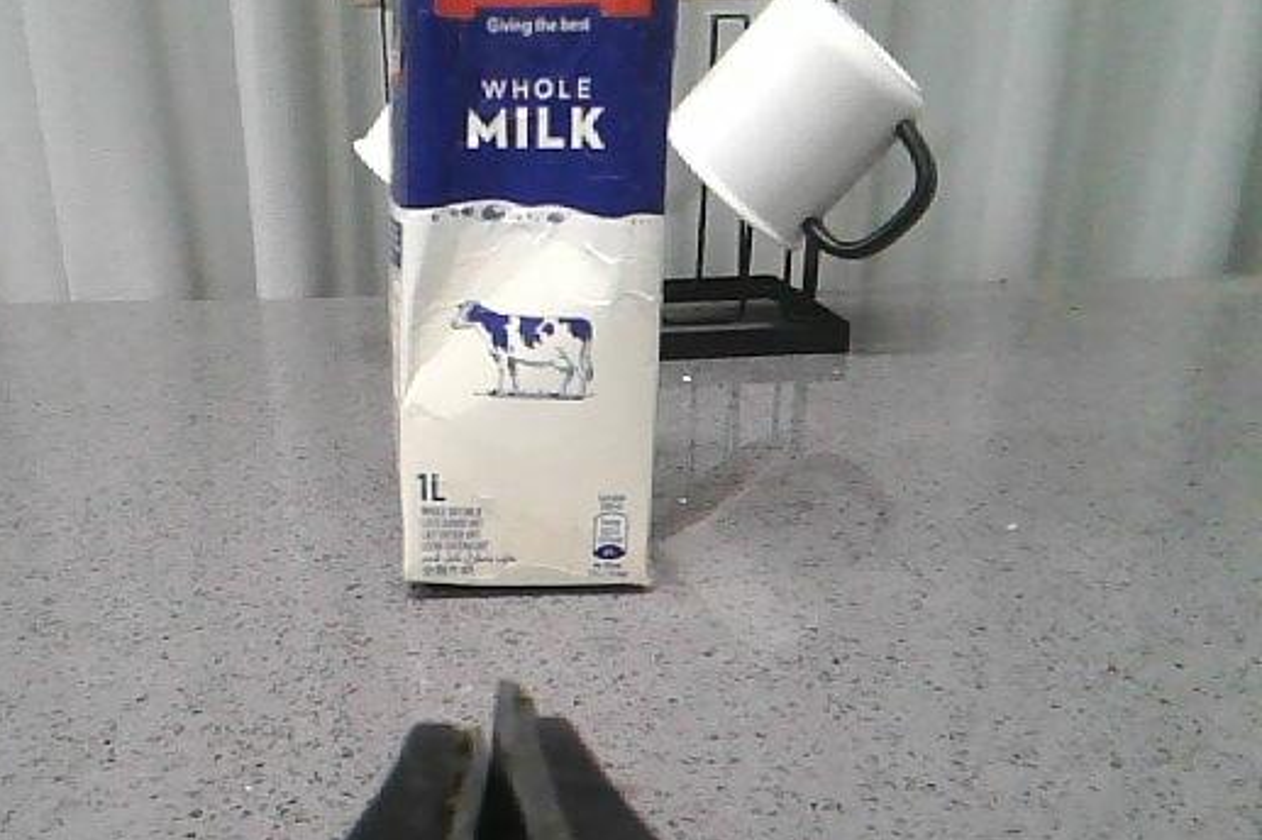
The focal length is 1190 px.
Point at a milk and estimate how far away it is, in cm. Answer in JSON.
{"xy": [533, 98], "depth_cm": 30.3}
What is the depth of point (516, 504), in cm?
34.2
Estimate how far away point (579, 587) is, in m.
0.36
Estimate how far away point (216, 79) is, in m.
0.72
